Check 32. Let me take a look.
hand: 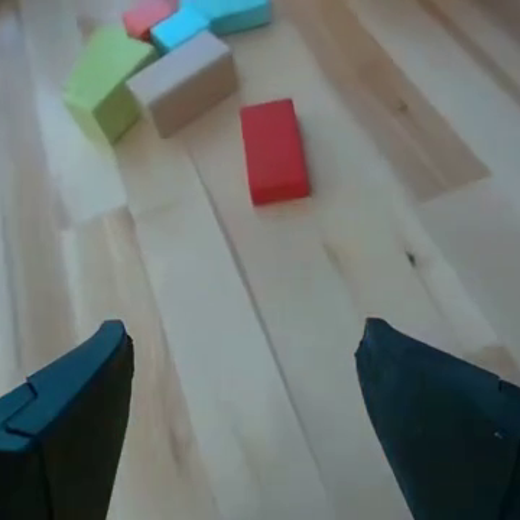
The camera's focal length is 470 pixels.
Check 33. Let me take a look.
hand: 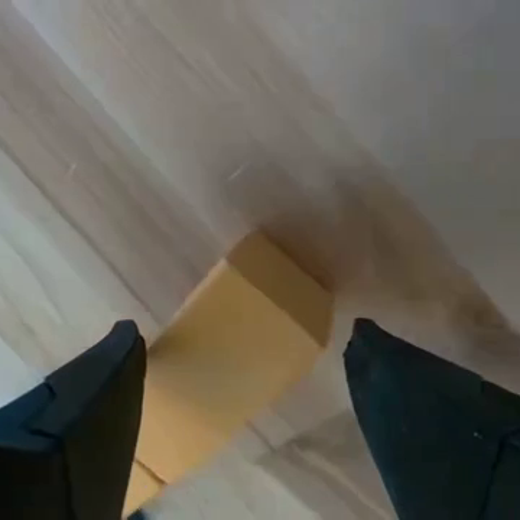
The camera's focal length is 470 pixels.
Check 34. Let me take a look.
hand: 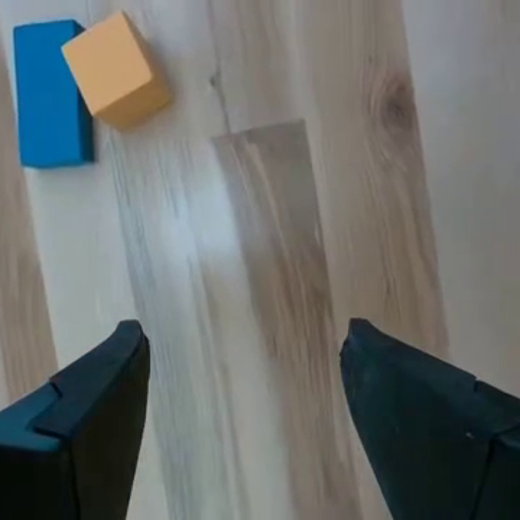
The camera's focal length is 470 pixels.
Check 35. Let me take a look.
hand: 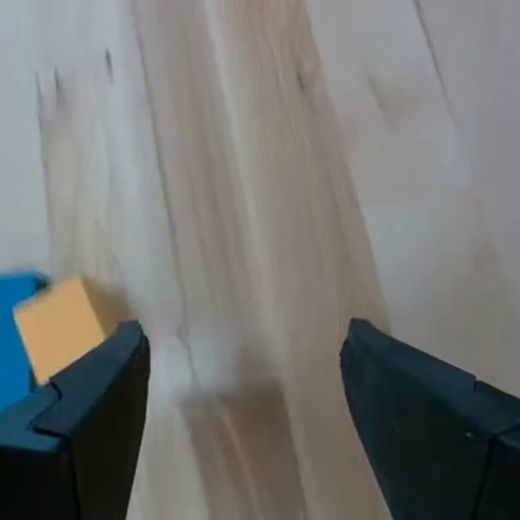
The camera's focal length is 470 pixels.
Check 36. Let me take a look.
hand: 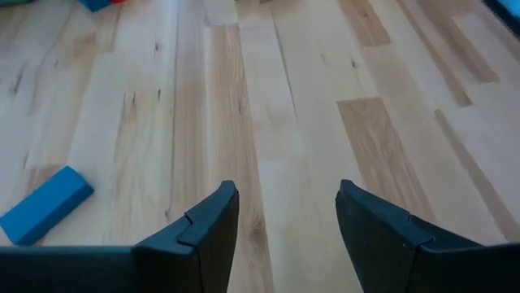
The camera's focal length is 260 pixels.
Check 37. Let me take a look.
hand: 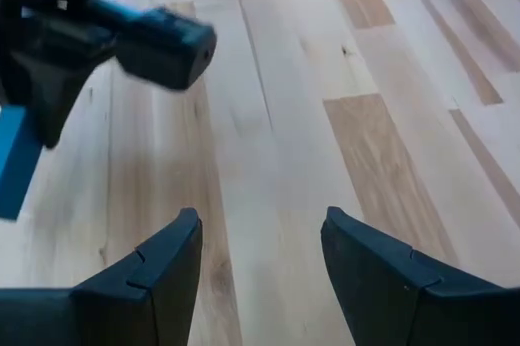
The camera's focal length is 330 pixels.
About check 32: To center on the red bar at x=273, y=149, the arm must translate right.
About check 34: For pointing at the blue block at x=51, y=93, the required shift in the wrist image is up.
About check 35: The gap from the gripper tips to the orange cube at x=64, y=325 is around 0.078m.
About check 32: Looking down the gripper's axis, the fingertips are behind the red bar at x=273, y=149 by 0.158m.
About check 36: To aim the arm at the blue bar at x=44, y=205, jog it 0.183m left and 0.057m down.
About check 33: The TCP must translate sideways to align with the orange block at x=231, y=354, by 0.003m left.
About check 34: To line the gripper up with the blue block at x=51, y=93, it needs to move 0.074m left.
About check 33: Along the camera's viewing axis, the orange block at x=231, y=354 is 0.108m out.
